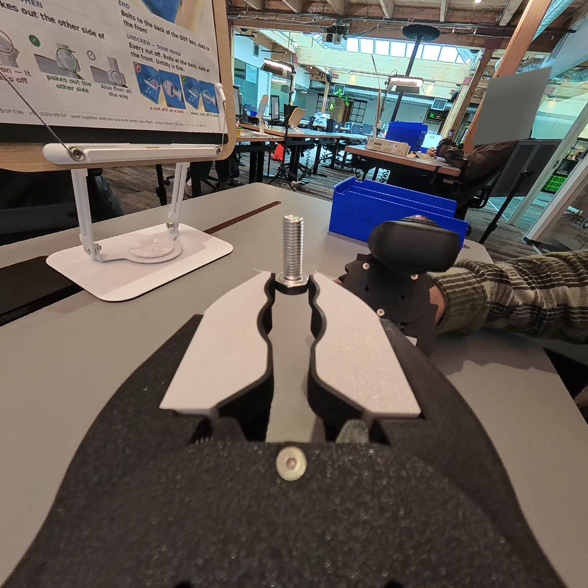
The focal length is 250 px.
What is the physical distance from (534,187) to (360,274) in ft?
18.042

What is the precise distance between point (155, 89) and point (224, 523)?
398mm

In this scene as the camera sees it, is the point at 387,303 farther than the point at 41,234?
No

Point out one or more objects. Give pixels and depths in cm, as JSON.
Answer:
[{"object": "plaid sleeve", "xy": [509, 292], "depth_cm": 28.7}, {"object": "blue bin", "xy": [391, 206], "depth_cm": 51.6}, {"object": "white stand", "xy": [140, 261], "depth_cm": 36.3}, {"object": "instruction sheet", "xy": [108, 63], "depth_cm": 24.3}, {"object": "grey table", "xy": [95, 366], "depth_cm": 22.9}, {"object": "silver bolt", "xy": [292, 248], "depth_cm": 11.9}]

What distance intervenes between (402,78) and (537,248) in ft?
9.560

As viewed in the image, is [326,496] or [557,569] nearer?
[326,496]

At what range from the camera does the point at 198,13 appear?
312 millimetres

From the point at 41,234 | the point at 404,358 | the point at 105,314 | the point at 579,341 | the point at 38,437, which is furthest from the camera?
the point at 41,234

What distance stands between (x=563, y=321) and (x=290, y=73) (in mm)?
3346

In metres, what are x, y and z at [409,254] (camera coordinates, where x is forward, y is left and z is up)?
(0.137, -0.064, 0.022)

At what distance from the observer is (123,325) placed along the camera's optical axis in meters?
0.273

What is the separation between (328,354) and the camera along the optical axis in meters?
0.079

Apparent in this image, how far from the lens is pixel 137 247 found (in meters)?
0.389

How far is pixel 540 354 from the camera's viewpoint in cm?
34.4

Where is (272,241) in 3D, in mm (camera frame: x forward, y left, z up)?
(508, 44, 108)

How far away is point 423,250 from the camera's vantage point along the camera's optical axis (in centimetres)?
13.4

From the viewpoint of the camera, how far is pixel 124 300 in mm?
301

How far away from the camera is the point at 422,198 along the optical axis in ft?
2.174
